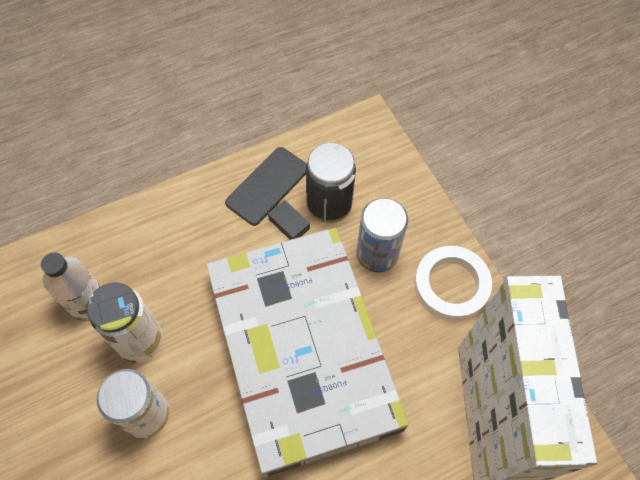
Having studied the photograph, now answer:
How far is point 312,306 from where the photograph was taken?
0.926 m

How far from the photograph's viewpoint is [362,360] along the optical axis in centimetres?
89.3

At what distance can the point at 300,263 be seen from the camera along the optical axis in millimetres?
954

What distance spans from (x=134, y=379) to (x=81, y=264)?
18.7cm

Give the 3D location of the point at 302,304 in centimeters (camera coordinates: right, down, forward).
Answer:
(-2.5, 9.1, 92.7)

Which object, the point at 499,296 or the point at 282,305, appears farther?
the point at 282,305

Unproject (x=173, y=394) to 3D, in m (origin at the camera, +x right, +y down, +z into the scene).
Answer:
(-0.206, 0.217, 0.924)

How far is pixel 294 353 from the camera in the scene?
89.6cm

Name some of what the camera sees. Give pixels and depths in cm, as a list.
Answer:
- jar [330, 182]: 93.0 cm
- can [381, 234]: 89.9 cm

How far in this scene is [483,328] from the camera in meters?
0.814

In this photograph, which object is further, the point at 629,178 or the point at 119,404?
the point at 629,178

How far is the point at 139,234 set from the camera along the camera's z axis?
1031mm

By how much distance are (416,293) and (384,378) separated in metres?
0.160

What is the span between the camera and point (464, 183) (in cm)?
192.8

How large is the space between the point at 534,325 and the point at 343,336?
29.5 cm

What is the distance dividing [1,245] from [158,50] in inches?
31.07

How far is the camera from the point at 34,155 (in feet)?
6.421

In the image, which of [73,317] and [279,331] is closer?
[279,331]
